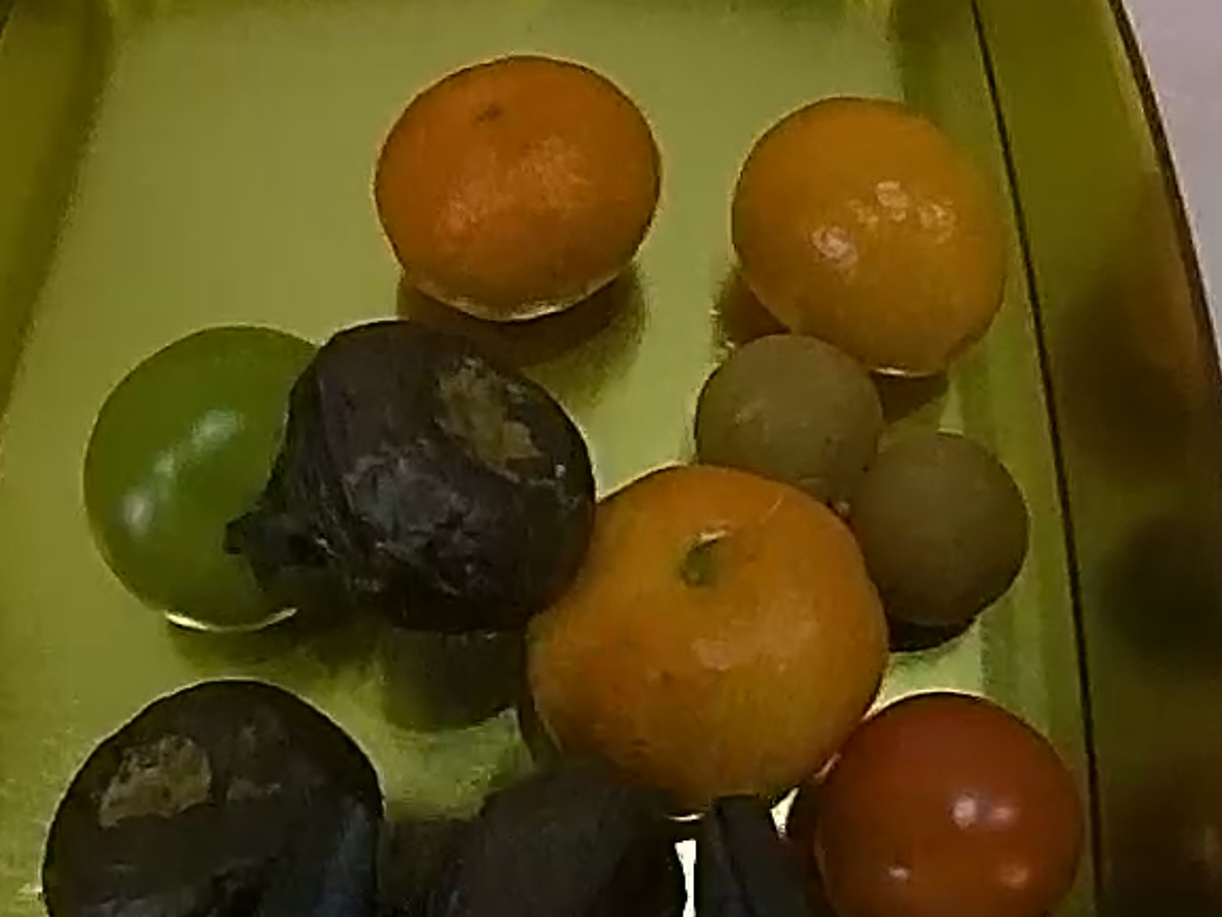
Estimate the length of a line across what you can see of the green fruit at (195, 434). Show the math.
Real size ≈ 3.5 cm
Opposite edges: (179, 624), (204, 330)
Size in the image = sqrt((204 - 179)^2 + (624 - 330)^2) = 295 px
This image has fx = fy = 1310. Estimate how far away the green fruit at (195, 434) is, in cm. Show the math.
Depth = focal length * real size / size in the image = 1310 * 3.5 / 295 = 15.5 cm
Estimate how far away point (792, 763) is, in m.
0.14
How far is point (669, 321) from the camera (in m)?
0.19
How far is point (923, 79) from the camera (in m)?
0.21
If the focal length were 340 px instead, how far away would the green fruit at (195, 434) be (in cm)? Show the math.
Depth = focal length * real size / size in the image = 340 * 3.5 / 295 = 4.0 cm
